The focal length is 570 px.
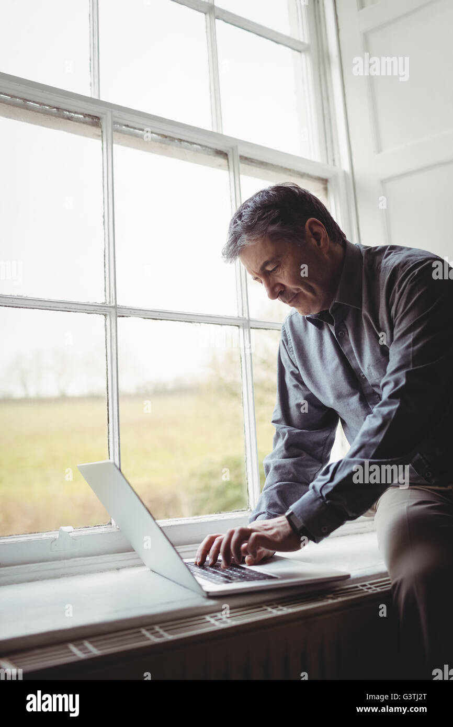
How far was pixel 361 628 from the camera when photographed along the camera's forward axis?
3.78ft

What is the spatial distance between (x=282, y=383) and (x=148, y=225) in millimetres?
662

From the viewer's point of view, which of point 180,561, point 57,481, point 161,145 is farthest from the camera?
point 161,145

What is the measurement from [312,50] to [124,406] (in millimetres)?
1704

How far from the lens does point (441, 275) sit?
1.32m

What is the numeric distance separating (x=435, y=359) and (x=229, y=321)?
0.83 meters

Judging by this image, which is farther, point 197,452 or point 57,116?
point 197,452

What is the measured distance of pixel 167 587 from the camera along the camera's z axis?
1.18 metres

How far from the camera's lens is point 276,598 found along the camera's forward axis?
3.57ft

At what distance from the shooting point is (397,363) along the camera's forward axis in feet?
4.03

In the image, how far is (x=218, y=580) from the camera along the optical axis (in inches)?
44.8

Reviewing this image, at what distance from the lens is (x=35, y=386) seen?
5.05ft

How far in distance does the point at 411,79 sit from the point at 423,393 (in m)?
1.42

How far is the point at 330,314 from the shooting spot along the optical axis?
1541mm

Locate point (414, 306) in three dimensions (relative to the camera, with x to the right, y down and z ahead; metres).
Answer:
(0.42, -0.13, 1.28)

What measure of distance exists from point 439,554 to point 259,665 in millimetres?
425

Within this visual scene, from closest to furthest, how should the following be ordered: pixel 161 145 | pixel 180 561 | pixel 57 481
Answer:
pixel 180 561
pixel 57 481
pixel 161 145

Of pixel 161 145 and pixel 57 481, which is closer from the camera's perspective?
pixel 57 481

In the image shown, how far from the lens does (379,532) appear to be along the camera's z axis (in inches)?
52.8

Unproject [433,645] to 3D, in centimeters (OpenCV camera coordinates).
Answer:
(40, 54, 109)

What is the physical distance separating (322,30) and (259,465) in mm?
1819

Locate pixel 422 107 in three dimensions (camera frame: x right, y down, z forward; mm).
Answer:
(696, -909, 2021)

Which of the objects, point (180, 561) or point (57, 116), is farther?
point (57, 116)
